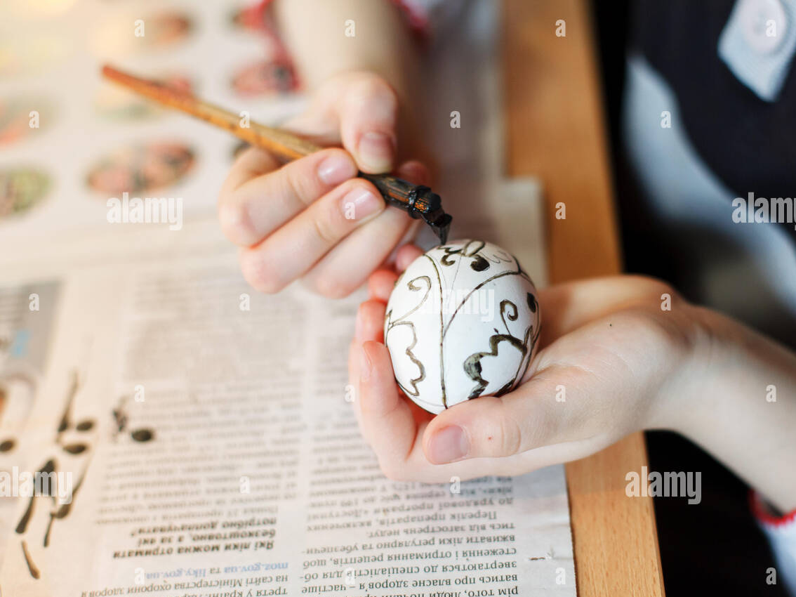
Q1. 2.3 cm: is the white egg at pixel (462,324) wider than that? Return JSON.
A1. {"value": true}

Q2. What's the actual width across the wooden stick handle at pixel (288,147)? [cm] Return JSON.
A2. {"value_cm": 0.8}

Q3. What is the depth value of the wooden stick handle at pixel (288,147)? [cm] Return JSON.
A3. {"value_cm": 24.7}

